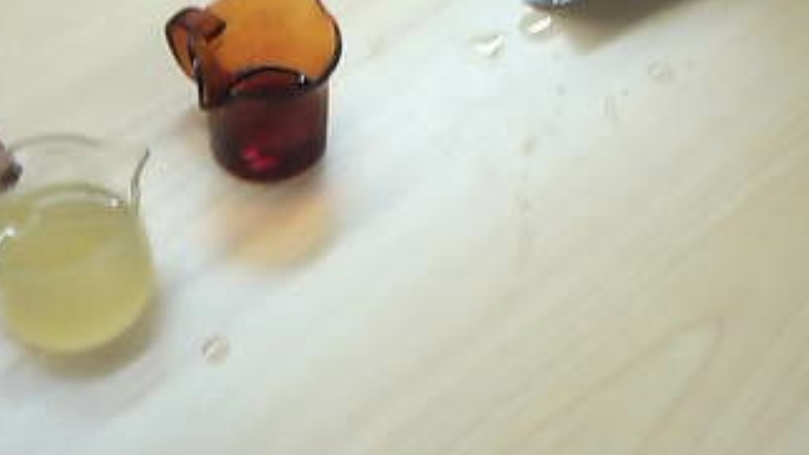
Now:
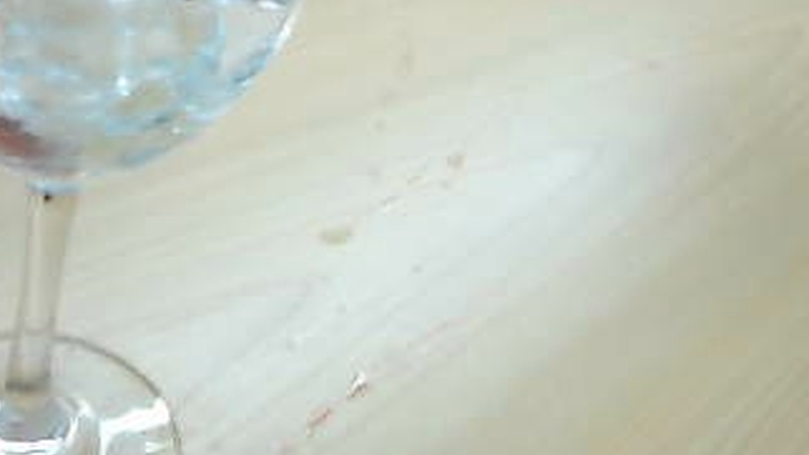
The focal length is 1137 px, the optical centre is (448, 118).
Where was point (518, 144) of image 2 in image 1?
[639, 338]
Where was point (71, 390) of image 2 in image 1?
out of view
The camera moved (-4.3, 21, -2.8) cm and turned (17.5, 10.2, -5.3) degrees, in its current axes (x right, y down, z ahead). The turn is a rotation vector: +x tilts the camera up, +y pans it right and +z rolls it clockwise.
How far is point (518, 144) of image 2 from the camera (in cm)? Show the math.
Match in image 1: (639, 338)
Lens distortion: small
With the camera's turn undone = (639, 338) rotated by (-17.5, -10.2, 5.3) degrees = (403, 738)
Shift in y = 738 - 144 = 594 px
Pixels from centre = 738 - 118 = 620 px
Depth = (focal length · move down - pixels from centre · move ahead) / shift = (1137 · 21 - 620 · (-2.8)) / 594 = (23877 - (-1736)) / 594 = 25613 / 594 = 43.1 cm
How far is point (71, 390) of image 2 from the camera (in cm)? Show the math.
Match in image 1: out of view, so can't triangulate
Estimated depth ≈ 28.0 cm
